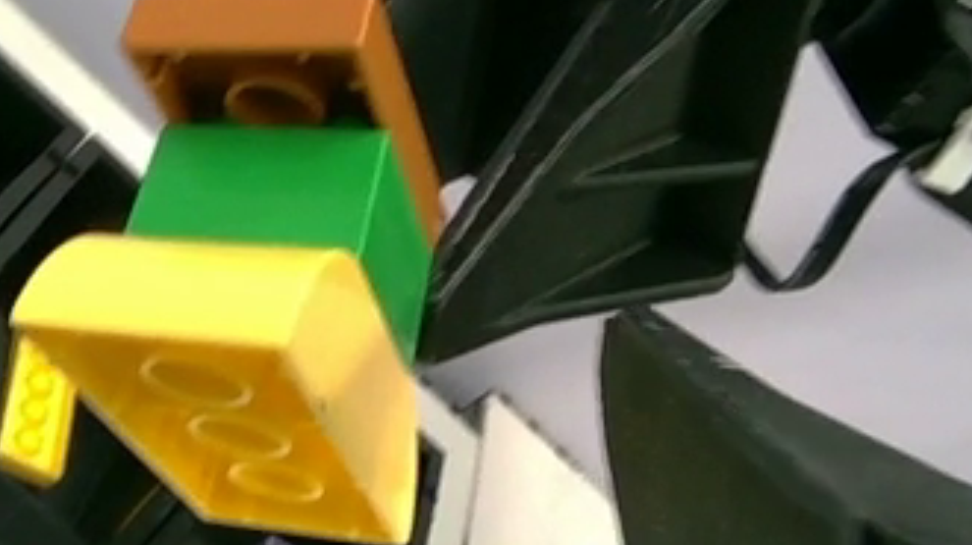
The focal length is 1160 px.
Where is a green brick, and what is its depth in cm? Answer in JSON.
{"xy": [287, 231], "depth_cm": 13.5}
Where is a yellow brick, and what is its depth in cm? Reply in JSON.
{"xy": [243, 384], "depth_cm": 12.0}
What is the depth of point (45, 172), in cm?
49.7
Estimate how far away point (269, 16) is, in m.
0.136
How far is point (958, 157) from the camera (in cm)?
28.4
